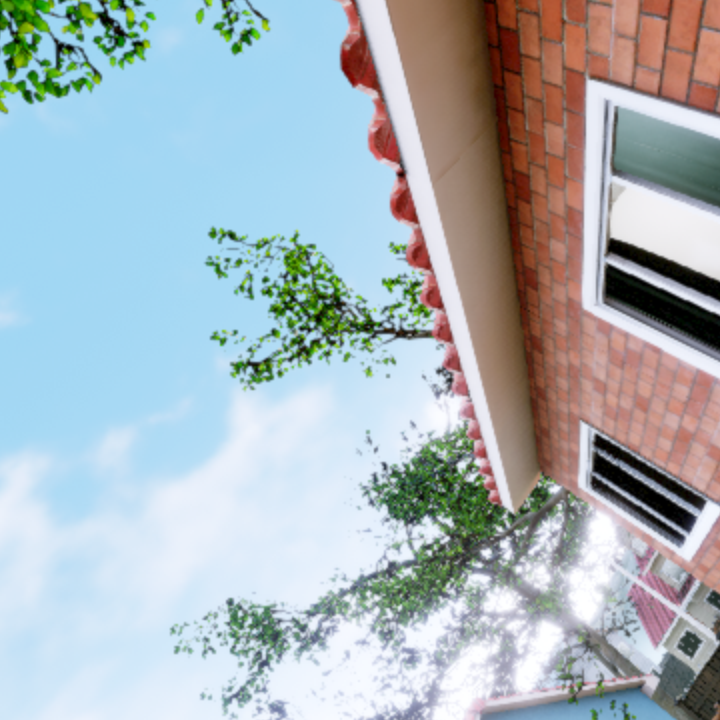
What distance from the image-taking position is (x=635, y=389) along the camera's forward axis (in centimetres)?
498

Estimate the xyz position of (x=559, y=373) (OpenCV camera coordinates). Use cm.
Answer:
(184, 9, 575)

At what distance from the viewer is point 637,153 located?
128 inches

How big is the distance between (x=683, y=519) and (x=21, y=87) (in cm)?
913

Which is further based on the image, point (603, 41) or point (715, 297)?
point (715, 297)

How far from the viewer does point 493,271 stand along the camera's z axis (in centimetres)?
454

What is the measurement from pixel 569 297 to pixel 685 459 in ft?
6.26

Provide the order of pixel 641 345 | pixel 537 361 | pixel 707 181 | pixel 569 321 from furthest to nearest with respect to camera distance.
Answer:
1. pixel 537 361
2. pixel 569 321
3. pixel 641 345
4. pixel 707 181

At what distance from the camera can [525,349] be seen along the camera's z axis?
585cm

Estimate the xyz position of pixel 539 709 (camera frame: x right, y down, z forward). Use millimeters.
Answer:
(5058, 9463, 18505)

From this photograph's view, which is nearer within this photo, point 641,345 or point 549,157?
point 549,157

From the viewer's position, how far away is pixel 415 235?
4.01m

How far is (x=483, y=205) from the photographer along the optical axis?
3959 millimetres

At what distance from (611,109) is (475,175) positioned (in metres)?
0.95

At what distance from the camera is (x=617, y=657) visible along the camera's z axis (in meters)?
39.5

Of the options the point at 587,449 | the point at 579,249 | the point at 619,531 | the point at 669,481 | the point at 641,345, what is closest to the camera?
the point at 579,249

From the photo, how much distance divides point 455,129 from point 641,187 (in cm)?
104

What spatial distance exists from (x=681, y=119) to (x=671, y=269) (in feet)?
4.40

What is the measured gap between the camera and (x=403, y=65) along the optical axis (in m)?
2.79

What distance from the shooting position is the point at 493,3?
2917 mm

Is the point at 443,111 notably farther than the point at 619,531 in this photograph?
No

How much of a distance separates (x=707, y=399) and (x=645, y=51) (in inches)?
106

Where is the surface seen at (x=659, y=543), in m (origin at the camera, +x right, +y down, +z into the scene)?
(3.51, 2.08, 7.48)
